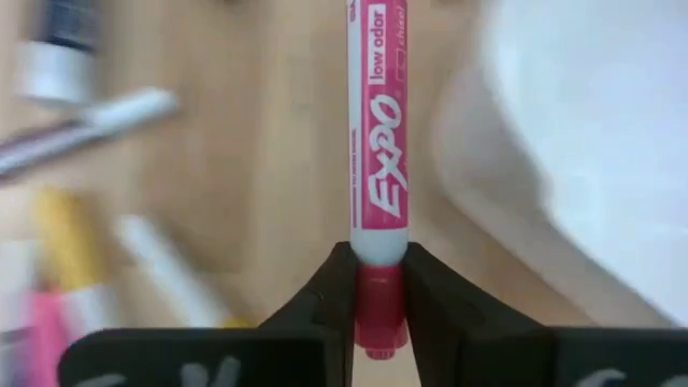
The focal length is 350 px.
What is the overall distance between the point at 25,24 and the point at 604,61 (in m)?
0.23

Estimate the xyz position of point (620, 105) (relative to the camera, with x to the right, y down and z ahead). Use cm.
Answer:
(10.6, -3.4, 13.3)

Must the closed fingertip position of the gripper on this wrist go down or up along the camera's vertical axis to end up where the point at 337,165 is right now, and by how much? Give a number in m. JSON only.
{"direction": "up", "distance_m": 0.030}

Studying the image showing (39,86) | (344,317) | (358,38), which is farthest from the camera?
(39,86)

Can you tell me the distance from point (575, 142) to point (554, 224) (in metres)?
0.03

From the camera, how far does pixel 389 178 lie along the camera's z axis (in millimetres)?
91

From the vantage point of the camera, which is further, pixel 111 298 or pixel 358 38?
pixel 111 298

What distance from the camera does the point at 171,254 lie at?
4.88 inches

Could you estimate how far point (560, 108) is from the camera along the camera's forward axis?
0.437ft

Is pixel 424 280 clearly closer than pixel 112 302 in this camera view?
Yes

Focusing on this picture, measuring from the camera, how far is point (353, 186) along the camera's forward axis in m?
0.09

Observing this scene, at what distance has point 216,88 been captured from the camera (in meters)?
0.13

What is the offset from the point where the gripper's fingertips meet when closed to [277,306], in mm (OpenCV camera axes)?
(-36, 22, 18)

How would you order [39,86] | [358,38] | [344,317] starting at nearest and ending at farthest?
[344,317] → [358,38] → [39,86]

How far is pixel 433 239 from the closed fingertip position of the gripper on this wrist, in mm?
30

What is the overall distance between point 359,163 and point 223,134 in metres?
0.07

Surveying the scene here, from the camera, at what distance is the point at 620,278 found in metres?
0.13

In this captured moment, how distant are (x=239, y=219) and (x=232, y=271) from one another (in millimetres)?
19

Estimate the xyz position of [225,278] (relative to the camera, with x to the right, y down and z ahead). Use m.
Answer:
(-0.044, 0.031, 0.127)

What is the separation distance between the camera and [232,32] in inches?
5.32

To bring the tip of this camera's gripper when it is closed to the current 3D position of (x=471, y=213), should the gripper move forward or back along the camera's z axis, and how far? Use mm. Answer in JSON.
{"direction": "forward", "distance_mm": 22}

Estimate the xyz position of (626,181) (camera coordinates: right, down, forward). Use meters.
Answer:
(0.106, -0.005, 0.131)

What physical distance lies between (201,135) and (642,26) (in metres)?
0.17

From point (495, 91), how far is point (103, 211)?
15.5 centimetres

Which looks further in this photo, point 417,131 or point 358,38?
point 417,131

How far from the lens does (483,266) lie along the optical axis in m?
0.13

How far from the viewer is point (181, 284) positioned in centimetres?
12.0
